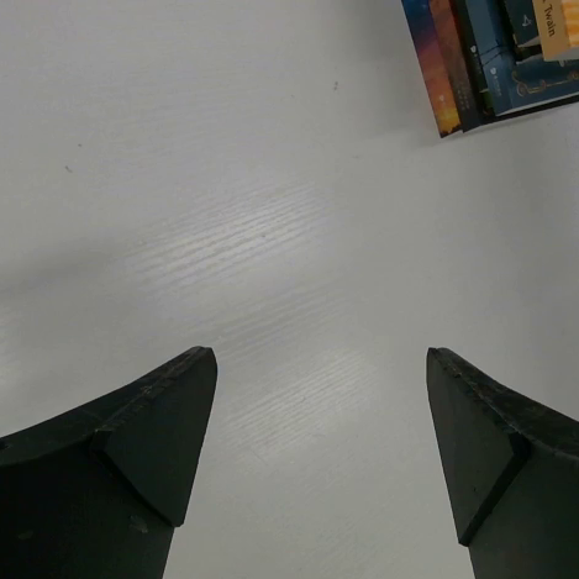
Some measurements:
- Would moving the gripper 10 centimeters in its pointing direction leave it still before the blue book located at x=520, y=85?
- yes
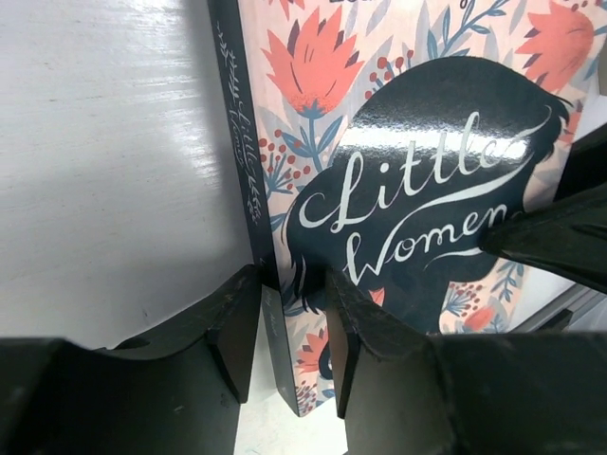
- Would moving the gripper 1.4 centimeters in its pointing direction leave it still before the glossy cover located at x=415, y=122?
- yes
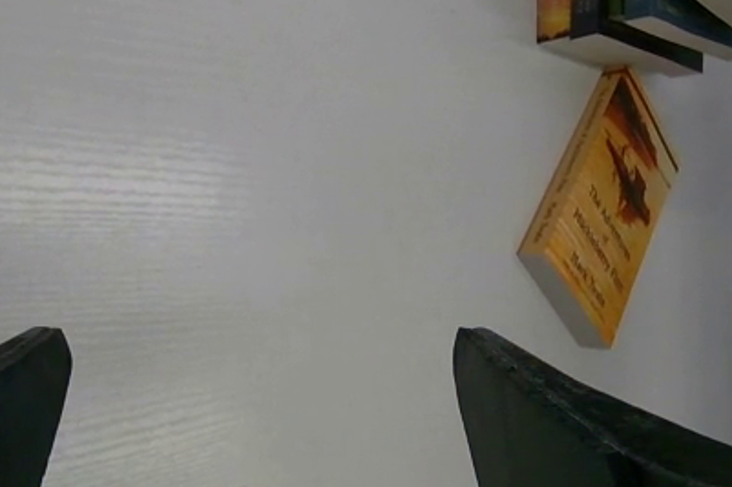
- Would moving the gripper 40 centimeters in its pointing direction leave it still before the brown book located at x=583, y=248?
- no
